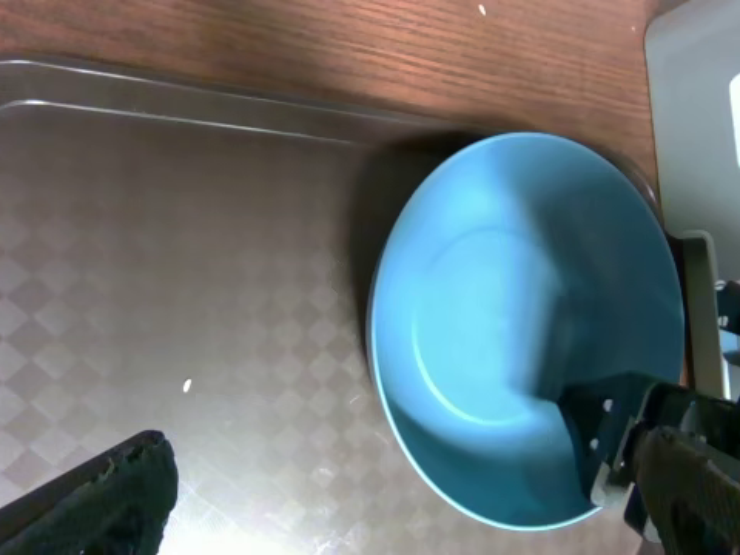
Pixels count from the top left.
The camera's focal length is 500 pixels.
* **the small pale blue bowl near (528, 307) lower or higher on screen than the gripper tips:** higher
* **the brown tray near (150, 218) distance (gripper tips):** 18.6 cm
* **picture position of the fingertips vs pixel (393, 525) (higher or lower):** higher
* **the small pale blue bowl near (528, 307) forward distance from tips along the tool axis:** 20.1 cm
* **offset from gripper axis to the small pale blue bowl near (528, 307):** right 7.7 cm and down 8.1 cm
